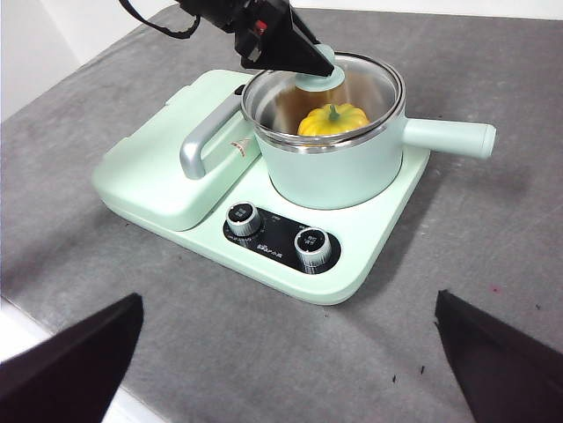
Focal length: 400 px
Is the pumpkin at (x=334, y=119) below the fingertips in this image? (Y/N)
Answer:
N.
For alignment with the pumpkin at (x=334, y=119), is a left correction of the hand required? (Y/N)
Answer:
N.
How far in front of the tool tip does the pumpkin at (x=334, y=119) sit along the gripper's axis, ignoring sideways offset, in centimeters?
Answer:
Close to 33.4 centimeters.
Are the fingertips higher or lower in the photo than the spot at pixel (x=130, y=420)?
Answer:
The fingertips are higher in the photo.
